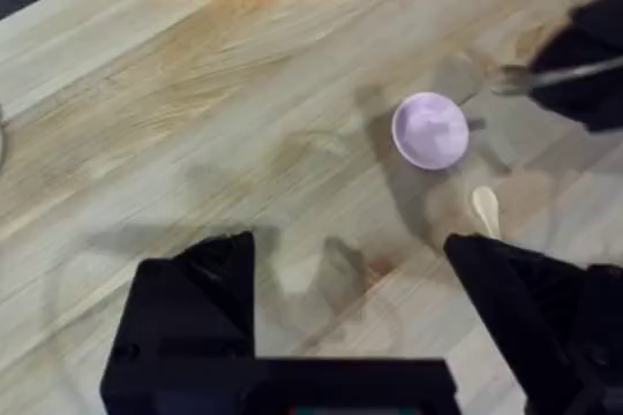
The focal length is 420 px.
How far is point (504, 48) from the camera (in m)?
0.54
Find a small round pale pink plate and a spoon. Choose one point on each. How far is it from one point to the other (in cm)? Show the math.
Small round pale pink plate: at (428, 121), depth ≈ 51.1 cm
Spoon: at (485, 202), depth ≈ 50.3 cm
Offset across the image ≈ 11.8 cm
Depth offset = 51.1 − 50.3 = 0.8 cm
Distance = √(offset across the image² + depth offset²) = √(11.8² + 0.8²) = 11.8 cm
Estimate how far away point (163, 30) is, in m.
0.52
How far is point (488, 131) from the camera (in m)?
0.52
